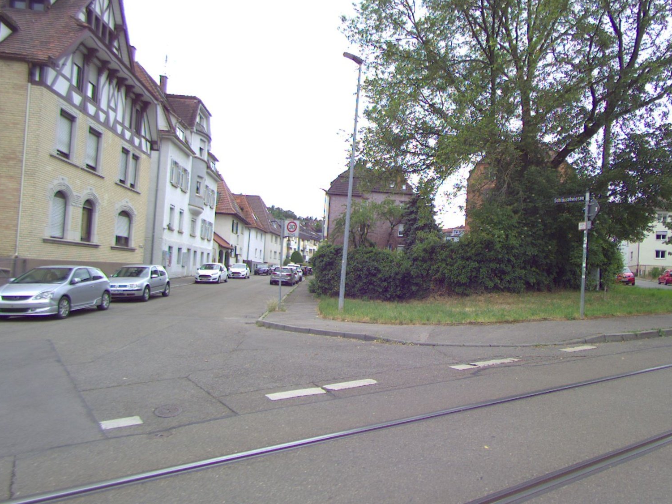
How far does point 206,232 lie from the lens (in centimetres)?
4279

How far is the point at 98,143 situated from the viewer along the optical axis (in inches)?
846

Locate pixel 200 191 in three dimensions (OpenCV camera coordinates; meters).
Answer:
(-11.24, -4.87, 37.39)

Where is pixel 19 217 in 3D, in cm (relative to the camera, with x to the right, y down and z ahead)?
(-1163, -120, 1669)

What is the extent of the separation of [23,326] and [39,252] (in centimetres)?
874

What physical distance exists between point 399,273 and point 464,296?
2.97 meters

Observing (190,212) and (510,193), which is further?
(190,212)

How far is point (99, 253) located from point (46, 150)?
6.04m

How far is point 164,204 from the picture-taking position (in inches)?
1213

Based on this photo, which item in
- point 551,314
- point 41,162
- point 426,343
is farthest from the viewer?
point 41,162

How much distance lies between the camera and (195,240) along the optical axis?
3912cm

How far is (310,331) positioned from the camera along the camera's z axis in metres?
9.90

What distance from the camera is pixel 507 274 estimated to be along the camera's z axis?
1624cm

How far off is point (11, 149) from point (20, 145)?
0.35m

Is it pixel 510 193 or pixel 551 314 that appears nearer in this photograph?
pixel 551 314

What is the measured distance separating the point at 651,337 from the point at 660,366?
302 centimetres

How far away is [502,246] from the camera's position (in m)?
15.9

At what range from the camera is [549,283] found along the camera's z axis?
18021mm

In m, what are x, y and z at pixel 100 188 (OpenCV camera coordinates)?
(-11.39, -2.97, 21.94)

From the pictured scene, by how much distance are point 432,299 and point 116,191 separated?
57.7 ft

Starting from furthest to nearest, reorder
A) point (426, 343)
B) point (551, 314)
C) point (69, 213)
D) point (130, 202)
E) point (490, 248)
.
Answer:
1. point (130, 202)
2. point (69, 213)
3. point (490, 248)
4. point (551, 314)
5. point (426, 343)

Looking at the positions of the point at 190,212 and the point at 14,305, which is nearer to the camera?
the point at 14,305

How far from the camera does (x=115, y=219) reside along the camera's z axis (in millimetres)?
24148
